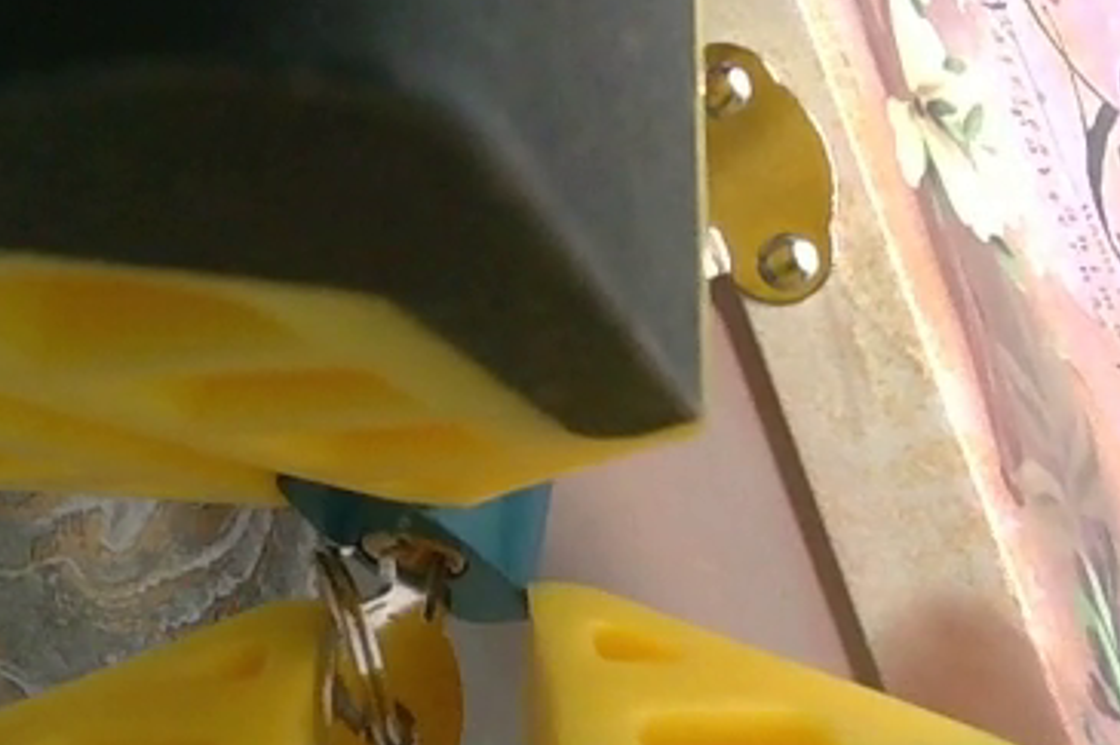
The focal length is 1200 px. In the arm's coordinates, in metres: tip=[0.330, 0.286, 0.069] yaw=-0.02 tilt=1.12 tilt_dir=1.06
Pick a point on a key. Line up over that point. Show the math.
Key: pixel (388, 712)
Where the gripper would land: (428, 650)
Gap right in the picture ≈ -0.009 m
Gap up in the picture ≈ -0.005 m
Picture right, in the arm's axes = (cos(yaw), sin(yaw)) = (cos(-0.02), sin(-0.02)) = (1.000, -0.020)
Picture up, in the arm's axes = (-sin(yaw), cos(yaw)) = (0.020, 1.000)
Move = gap right × picture right + gap up × picture up = -0.009 × (1.000, -0.020) + (-0.005) × (0.020, 1.000) = (-0.009, -0.005) m
Goal = tip + move = (0.330, 0.286) + (-0.009, -0.005) = (0.321, 0.281) m
Distance to move = √((-0.009)² + (-0.005)²) = 0.010 m
Lined up before the move (within 0.02 m)? 0.010 < 0.02, so yes
